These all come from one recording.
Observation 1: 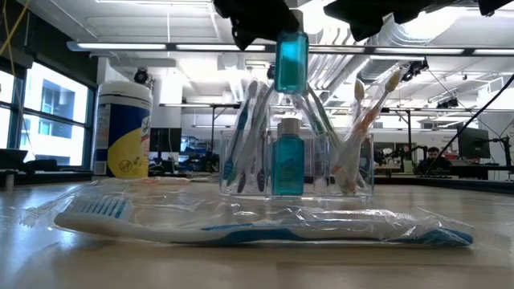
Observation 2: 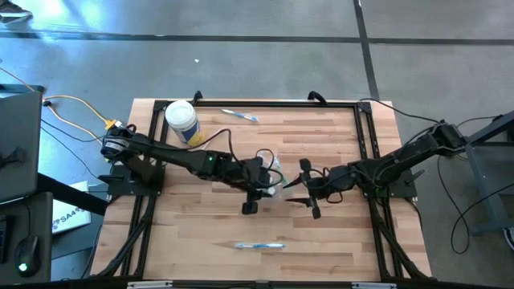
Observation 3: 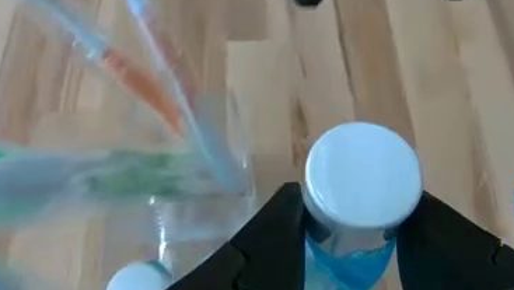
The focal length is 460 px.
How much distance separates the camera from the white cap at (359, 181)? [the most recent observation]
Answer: Approximately 3.4 inches.
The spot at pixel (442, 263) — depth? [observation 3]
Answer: Approximately 2.8 inches.
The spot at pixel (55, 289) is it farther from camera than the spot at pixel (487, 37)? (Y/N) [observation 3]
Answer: N.
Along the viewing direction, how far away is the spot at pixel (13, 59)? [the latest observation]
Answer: Approximately 14.0 inches.
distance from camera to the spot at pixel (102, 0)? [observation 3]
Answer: Approximately 14.8 inches.
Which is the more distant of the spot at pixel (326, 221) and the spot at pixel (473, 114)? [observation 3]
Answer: The spot at pixel (473, 114).
